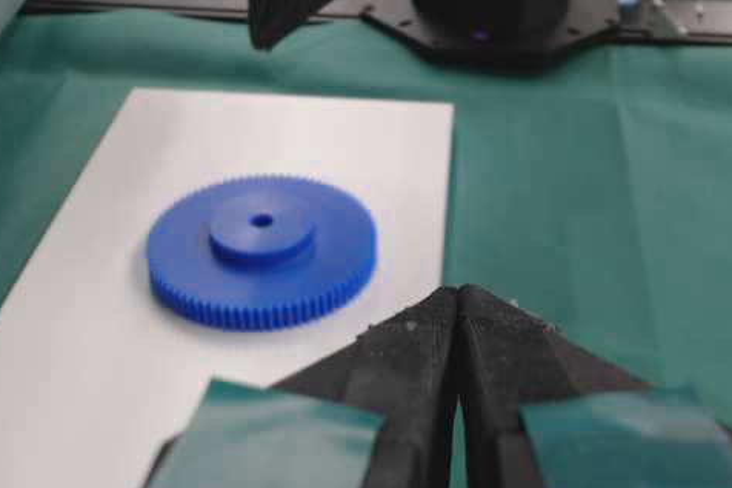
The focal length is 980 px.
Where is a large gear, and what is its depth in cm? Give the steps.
Position in the image: (265, 251)
Edges: (148, 253), (375, 253)
Size in pixels = 375 - 148 = 227 px
True size ~ 11.6 cm
Distance from the camera = focal length * true size / size in pixels = 980 * 11.6 / 227 = 50.1 cm
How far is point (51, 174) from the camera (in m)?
0.585
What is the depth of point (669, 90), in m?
0.679
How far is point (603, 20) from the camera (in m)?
0.734
